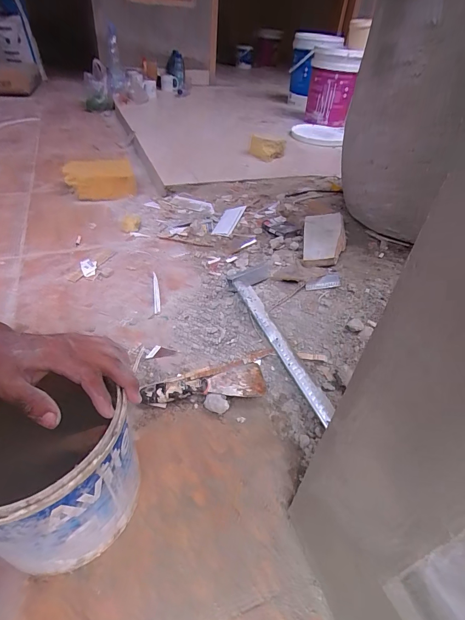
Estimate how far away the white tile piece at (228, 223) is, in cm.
97.2
